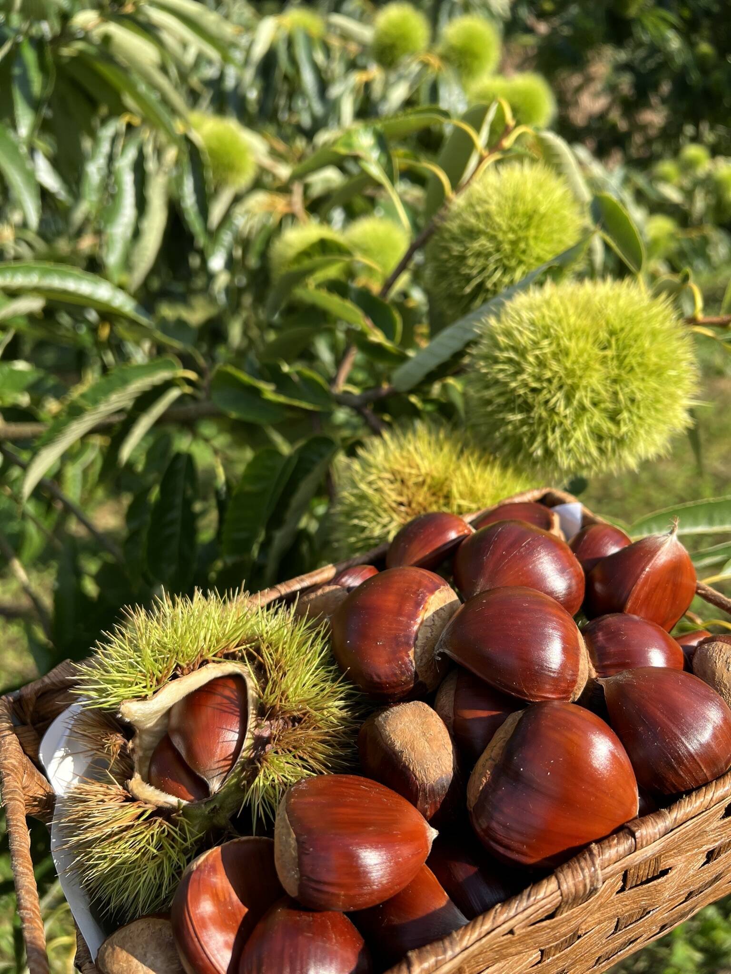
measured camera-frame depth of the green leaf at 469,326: 40 cm
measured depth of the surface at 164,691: 28 cm
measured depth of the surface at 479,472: 37 cm
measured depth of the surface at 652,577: 31 cm
